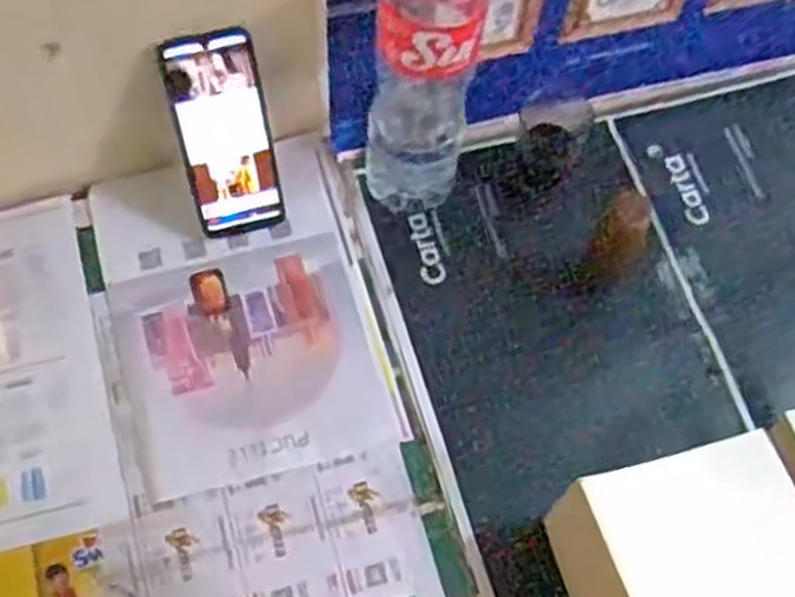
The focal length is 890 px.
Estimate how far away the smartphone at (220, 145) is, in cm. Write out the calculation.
Opposite edges: (200, 34), (241, 233)
True size across the line of sight ≈ 17.7 cm
Size in the image = sqrt((241 - 200)^2 + (233 - 34)^2) = 203 px
Distance from the camera = focal length * true size / size in the image = 890 * 17.7 / 203 = 77.6 cm
